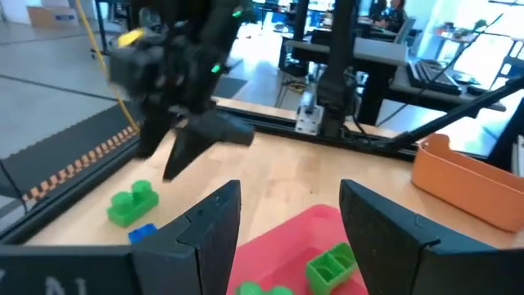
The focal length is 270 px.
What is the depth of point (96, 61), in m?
4.041
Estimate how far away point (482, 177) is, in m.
0.421
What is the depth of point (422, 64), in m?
1.157
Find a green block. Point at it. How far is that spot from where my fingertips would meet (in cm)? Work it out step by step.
Where the fingertips would meet: at (288, 196), depth ≈ 11.0 cm
Green block: at (132, 204), depth ≈ 36.1 cm
Ahead = object depth − fingertip depth = 36.1 − 11.0 = 25.1 cm
Right of the fingertips ≈ -19.0 cm
Down from the fingertips ≈ 5.5 cm
Straight-line distance = √(ahead² + right² + down²) = √(25.1² + (-19.0)² + 5.5²) = 32.0 cm
